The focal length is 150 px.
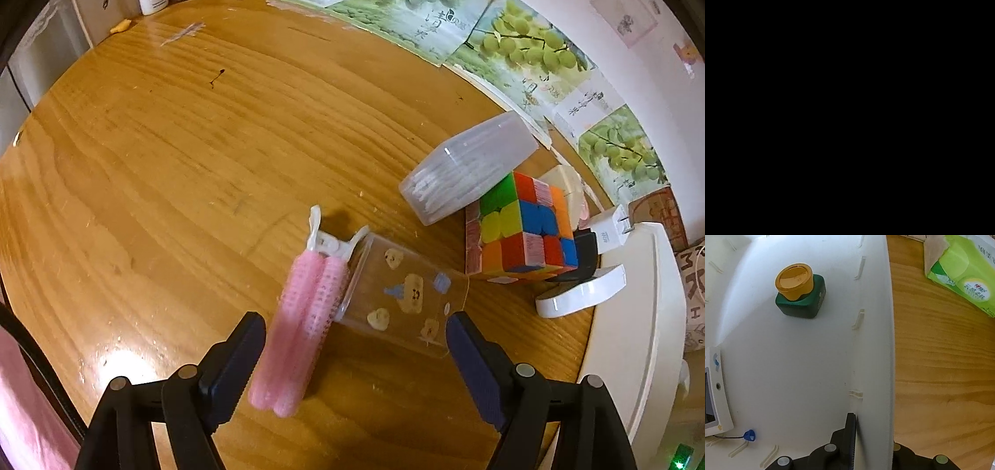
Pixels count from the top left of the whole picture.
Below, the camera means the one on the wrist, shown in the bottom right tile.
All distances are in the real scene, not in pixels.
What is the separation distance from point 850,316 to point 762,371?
0.101 meters

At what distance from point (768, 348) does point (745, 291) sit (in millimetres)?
93

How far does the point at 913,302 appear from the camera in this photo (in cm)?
15.6

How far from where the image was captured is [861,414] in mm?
103

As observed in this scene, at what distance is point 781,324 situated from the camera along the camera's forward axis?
0.142 m

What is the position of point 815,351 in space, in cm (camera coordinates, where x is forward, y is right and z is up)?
(13.8, -3.1, 0.1)

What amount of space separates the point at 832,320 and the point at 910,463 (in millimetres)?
130

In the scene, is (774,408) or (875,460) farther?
(774,408)

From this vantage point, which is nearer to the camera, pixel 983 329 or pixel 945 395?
pixel 945 395

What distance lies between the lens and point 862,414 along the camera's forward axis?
3.92 inches

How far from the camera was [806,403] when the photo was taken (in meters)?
0.128

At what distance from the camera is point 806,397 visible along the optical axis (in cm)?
12.9

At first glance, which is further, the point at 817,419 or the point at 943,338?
the point at 943,338

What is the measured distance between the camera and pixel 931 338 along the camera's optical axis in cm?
14.8

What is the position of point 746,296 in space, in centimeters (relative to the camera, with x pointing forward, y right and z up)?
(14.9, -12.7, 7.4)

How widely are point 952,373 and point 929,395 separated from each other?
0.131 ft

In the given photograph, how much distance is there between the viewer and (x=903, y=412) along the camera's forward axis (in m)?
0.132
